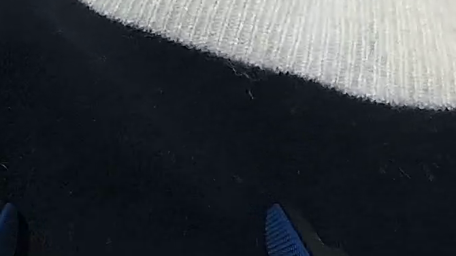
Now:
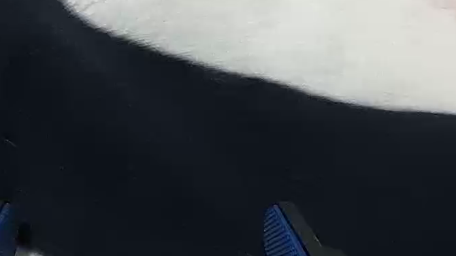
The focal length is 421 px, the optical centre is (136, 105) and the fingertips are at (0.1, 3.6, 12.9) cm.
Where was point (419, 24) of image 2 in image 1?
[455, 8]
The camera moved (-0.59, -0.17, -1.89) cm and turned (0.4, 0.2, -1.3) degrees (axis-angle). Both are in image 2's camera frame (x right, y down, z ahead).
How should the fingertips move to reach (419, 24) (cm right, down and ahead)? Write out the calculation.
Match in image 1: (455, 8)
Lens distortion: too large to triangulate
Estimated depth ≈ 15.8 cm
Right of the camera ≈ 12.9 cm
Down from the camera ≈ -3.7 cm
From the fingertips = (right, down, depth) - fingertips = (12.9, -3.7, 15.8) - (0.1, 3.6, 12.9) = (12.8, -7.3, 2.9) cm
Between the fingers? no
